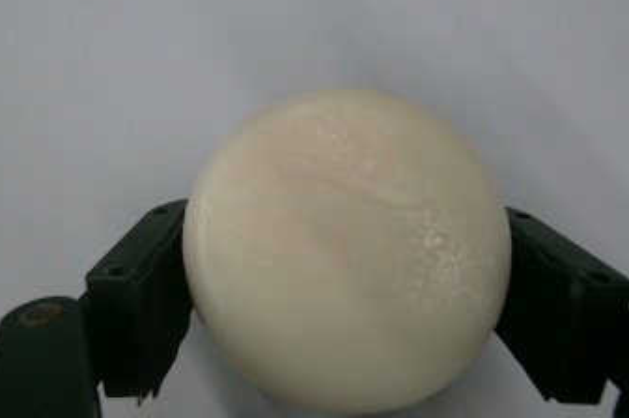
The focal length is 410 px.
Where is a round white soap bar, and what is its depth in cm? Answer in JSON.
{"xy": [346, 245], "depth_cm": 6.9}
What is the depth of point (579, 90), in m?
0.123
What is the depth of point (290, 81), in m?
0.124
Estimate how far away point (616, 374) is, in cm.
6.5
